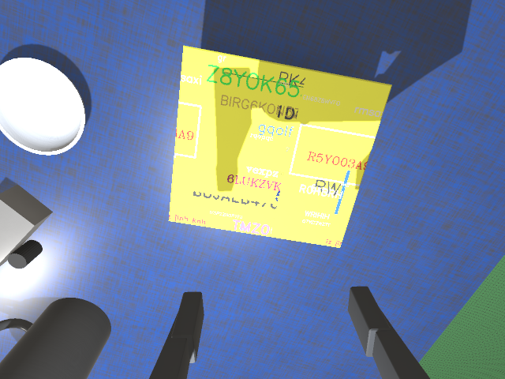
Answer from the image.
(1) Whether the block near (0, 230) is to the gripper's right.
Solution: no
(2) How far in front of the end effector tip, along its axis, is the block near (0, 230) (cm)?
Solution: It's 15.1 cm.
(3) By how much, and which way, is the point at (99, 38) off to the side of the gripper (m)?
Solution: Around 0.138 m left.
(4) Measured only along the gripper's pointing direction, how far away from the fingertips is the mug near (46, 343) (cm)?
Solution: Around 11.7 cm forward.
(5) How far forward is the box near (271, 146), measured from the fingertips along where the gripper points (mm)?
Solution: 82 mm along the approach axis.
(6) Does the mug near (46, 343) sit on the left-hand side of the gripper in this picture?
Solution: yes
